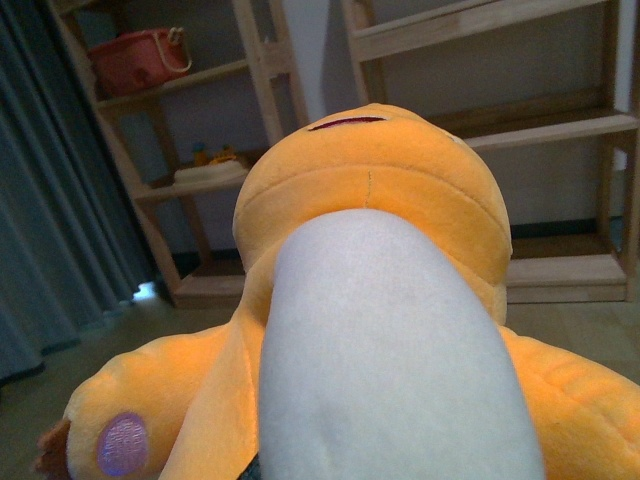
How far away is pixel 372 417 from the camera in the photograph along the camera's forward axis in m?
0.083

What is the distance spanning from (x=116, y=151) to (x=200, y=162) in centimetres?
26.1

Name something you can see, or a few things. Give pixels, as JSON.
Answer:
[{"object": "orange-yellow soft plush animal", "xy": [370, 199]}]

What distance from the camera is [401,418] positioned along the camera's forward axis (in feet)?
0.266

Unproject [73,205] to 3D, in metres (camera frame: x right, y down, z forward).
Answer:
(-0.873, -0.138, 1.396)

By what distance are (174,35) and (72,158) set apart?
0.623m

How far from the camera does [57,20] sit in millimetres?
1077

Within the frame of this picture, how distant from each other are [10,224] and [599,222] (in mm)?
1705

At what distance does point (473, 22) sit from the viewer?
2.792 feet

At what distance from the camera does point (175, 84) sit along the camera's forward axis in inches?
41.00

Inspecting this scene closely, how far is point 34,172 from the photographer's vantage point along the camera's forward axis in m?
1.284

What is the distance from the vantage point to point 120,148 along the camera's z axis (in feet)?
4.012

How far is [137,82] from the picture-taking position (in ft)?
3.434

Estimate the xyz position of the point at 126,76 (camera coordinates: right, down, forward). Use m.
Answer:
(-0.516, -0.448, 1.050)

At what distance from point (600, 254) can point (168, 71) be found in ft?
3.992
